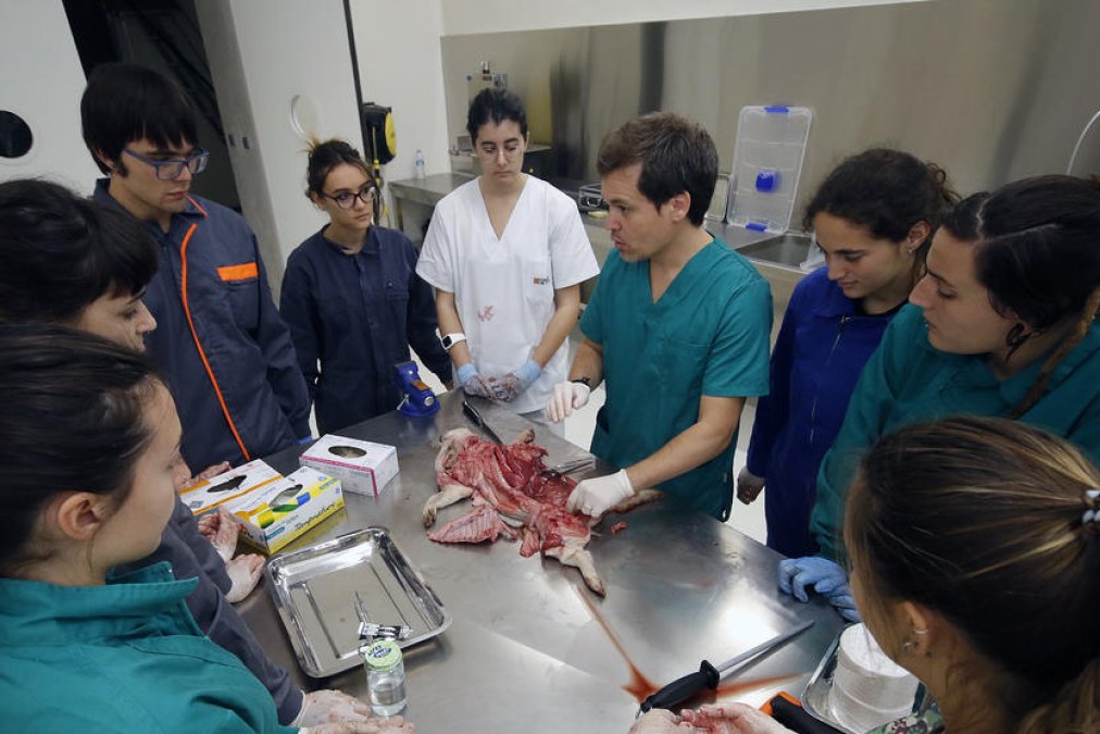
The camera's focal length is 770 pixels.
distance from the metal tray near <335, 592> to the animal carcass on table near <513, 499>:
0.38m
the metal tray near <335, 592> range from camera:
1.32m
the spot at <478, 305> vs the spot at <701, 159> nearer:
the spot at <701, 159>
range to the animal carcass on table near <513, 499>:
1.51m
